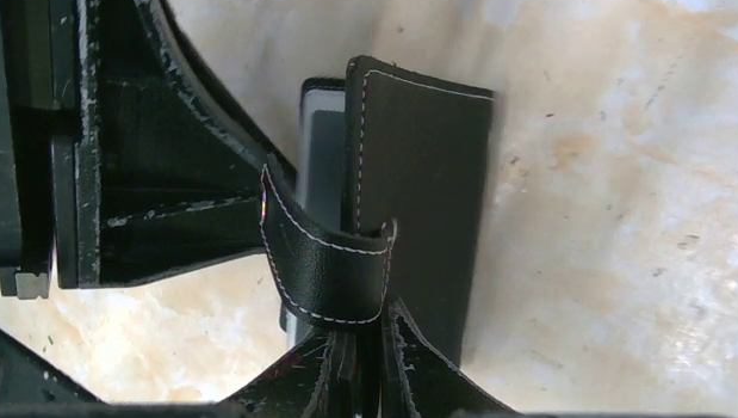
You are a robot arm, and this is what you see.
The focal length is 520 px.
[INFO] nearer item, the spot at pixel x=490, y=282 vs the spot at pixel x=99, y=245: the spot at pixel x=99, y=245
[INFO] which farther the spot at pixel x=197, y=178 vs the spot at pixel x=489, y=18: the spot at pixel x=489, y=18
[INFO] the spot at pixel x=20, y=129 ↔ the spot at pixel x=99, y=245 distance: 3.7 cm
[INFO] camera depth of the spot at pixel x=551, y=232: 18.0 cm
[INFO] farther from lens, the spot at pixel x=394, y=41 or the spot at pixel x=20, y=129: the spot at pixel x=394, y=41
